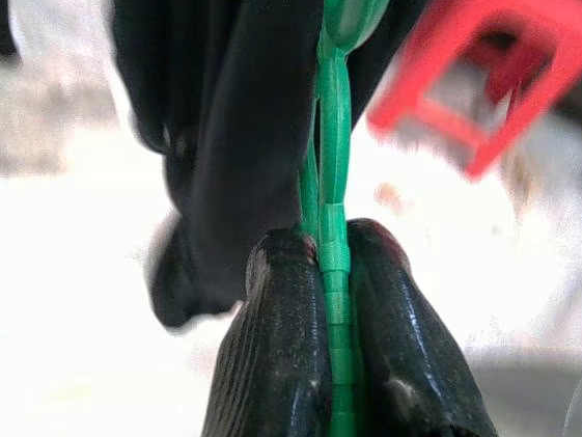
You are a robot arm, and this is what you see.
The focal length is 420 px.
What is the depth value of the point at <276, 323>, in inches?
2.5
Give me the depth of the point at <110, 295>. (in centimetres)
75.6
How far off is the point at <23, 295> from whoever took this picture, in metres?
0.719
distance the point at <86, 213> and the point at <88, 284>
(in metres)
0.145
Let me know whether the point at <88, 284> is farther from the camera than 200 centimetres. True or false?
false
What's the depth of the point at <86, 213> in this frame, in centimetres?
81.0
